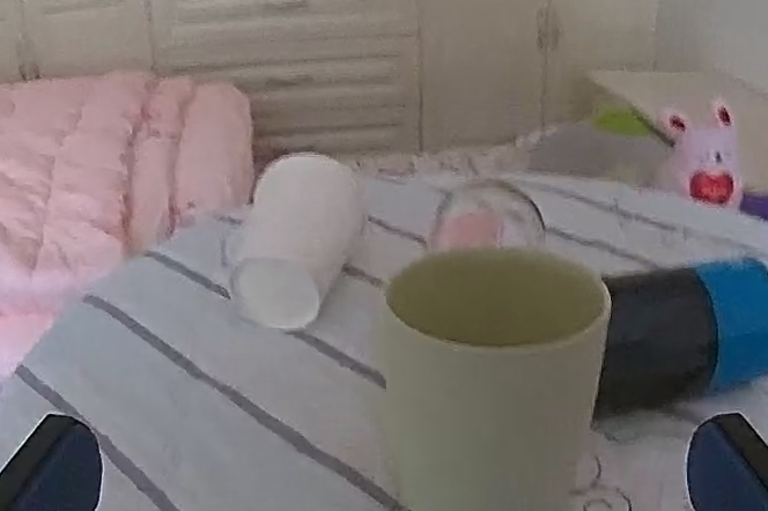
Operator: Sweeping your gaze down the frame from its upper edge, which would you notice first, the white cup located at (296, 242) or the pale green cup located at (489, 400)?
Robot: the white cup
Operator: Suppose the white cup located at (296, 242) leans over sideways onto the pale green cup located at (489, 400). Which side of the white cup located at (296, 242) should be propped, right or left, camera's view?
Robot: right
